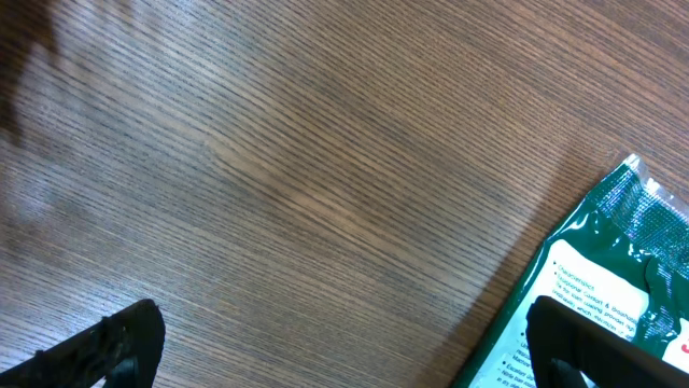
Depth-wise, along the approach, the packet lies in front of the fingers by 66 mm.
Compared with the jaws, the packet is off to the right.
